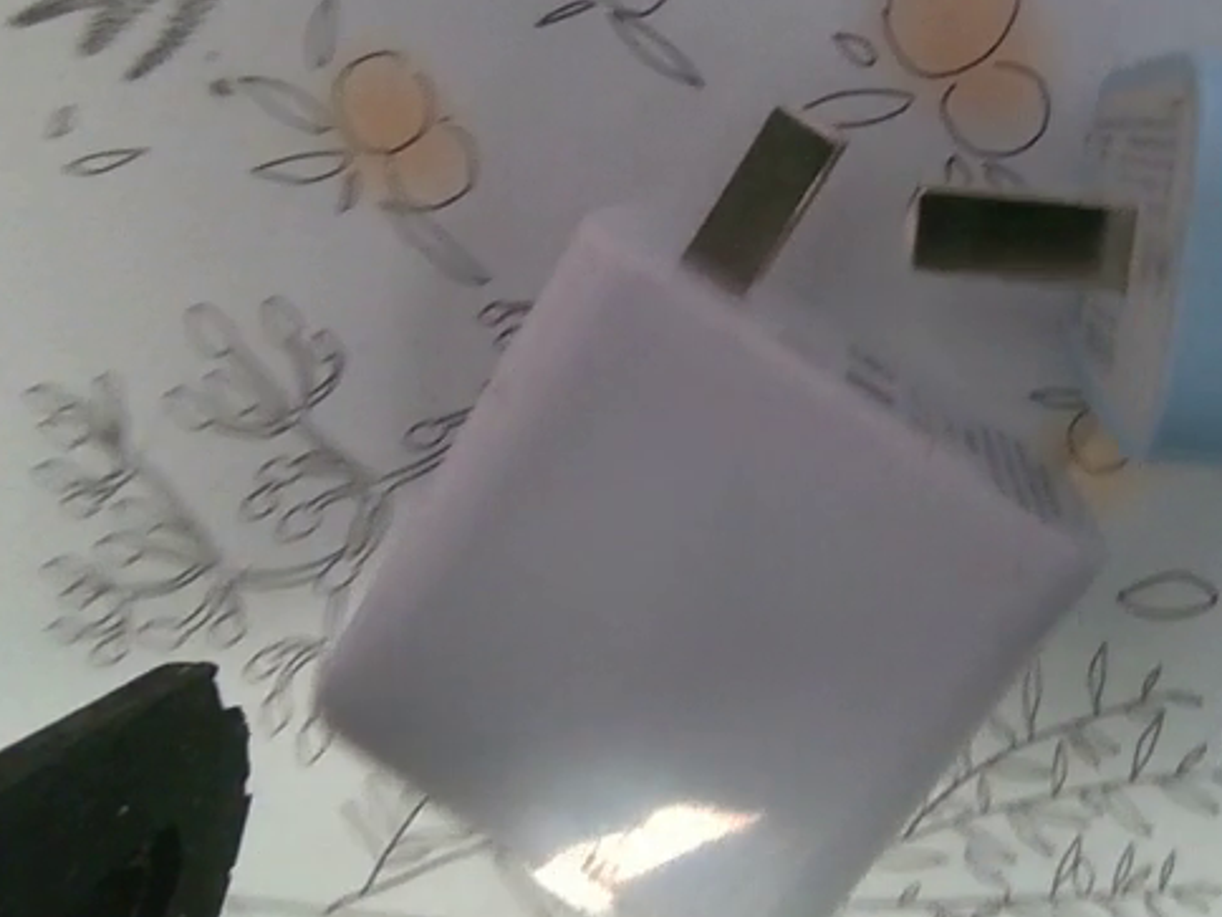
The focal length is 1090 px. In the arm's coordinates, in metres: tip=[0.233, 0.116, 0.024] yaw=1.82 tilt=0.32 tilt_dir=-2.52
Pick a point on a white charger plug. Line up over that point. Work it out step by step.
White charger plug: pixel (730, 574)
Going straight down, the gripper lands at: (761, 723)
Gap right in the image ≈ -0.001 m
Gap up in the image ≈ 0.018 m
Image right, in the arm's axes = (cos(yaw), sin(yaw)) = (cos(1.82), sin(1.82)) = (-0.247, 0.969)
Image up, in the arm's axes = (-sin(yaw), cos(yaw)) = (-0.969, -0.247)
Move = gap right × image right + gap up × image up = -0.001 × (-0.247, 0.969) + 0.018 × (-0.969, -0.247) = (-0.017, -0.005) m
New position = tip + move = (0.233, 0.116) + (-0.017, -0.005) = (0.216, 0.111) m
Distance to move = √((-0.017)² + (-0.005)²) = 0.018 m
Lined up before moving (within 0.02 m)? 0.018 < 0.02, so yes
